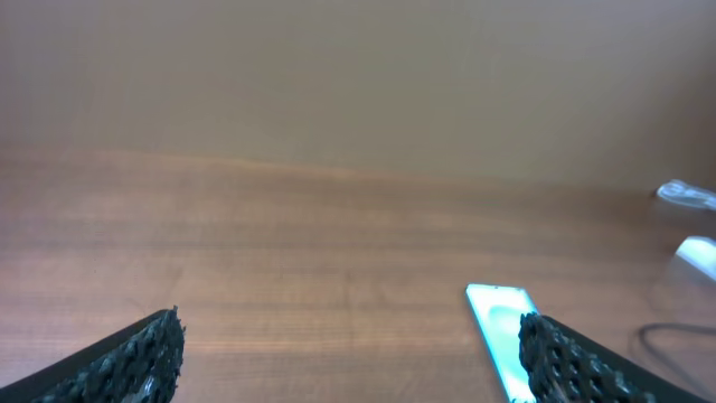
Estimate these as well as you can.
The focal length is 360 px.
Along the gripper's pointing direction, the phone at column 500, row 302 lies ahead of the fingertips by 8.9 in.
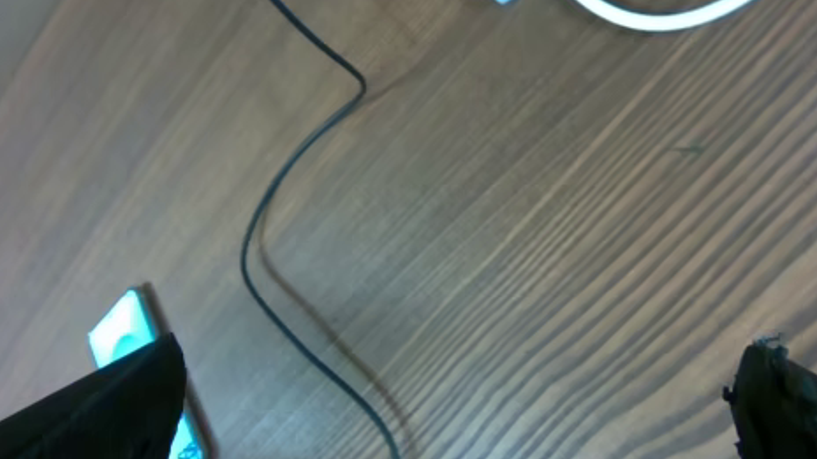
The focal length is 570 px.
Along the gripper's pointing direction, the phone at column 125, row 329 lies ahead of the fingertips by 10.4 in.
